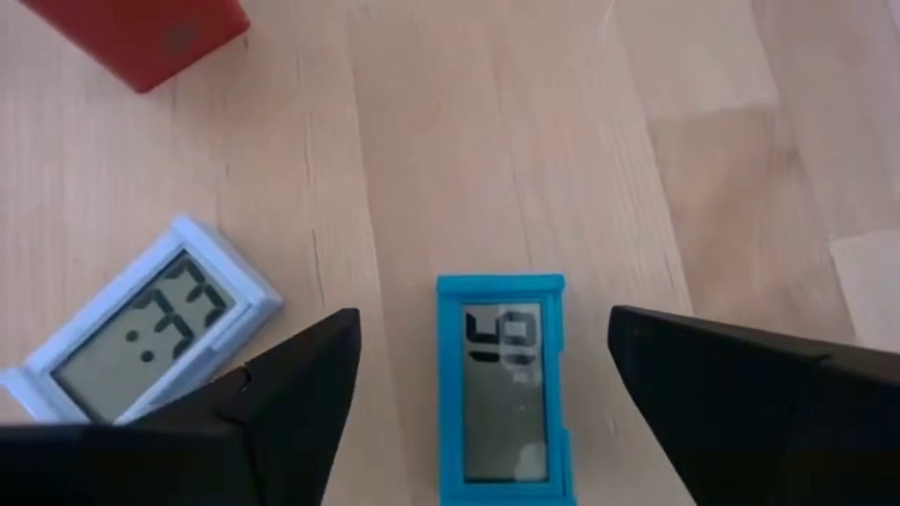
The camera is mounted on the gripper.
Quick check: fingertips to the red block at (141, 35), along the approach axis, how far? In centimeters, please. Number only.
5

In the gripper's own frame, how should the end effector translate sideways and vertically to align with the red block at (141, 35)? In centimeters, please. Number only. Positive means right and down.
-10, -7

